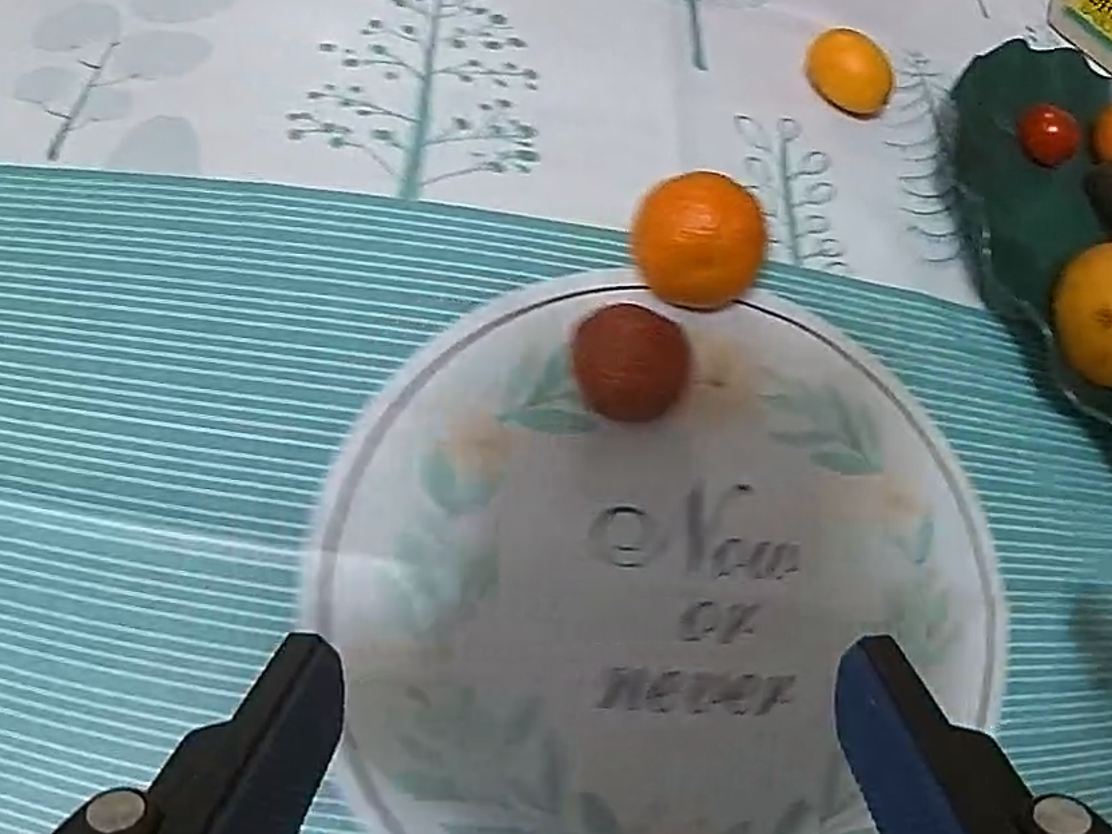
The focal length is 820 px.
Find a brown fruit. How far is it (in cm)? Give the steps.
Position in the image: (624, 354)
Opposite edges: (572, 362), (690, 362)
Size in the image = 690 - 572 = 118 px
Real size ≈ 3.0 cm
Depth = focal length × real size / size in the image = 820 × 3.0 / 118 = 20.8 cm
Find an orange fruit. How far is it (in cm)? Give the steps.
Position in the image: (699, 233)
Opposite edges: (698, 171), (698, 308)
Size in the image = 308 - 171 = 137 px
Real size ≈ 3.9 cm
Depth = focal length × real size / size in the image = 820 × 3.9 / 137 = 23.3 cm
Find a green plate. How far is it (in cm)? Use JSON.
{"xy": [1025, 215], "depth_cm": 29.5}
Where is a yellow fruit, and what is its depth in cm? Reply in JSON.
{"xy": [848, 64], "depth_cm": 28.0}
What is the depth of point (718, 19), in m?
0.31
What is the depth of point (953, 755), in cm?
8.4
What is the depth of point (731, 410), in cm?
23.6
